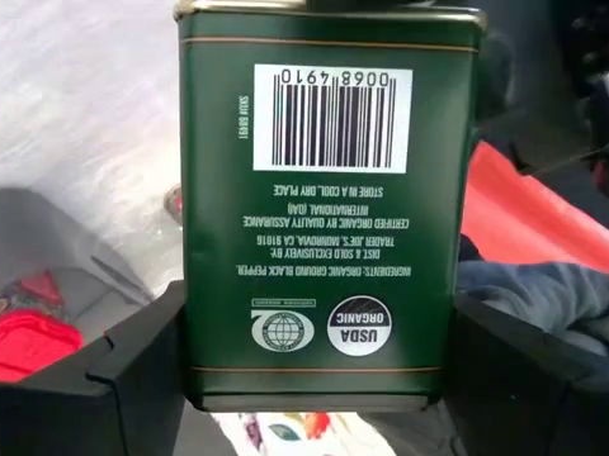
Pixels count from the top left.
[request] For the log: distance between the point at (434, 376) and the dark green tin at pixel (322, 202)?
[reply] ~4.3 cm
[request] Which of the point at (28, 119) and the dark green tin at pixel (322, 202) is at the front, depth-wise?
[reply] The dark green tin at pixel (322, 202)
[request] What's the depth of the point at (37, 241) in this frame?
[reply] ~24.2 cm
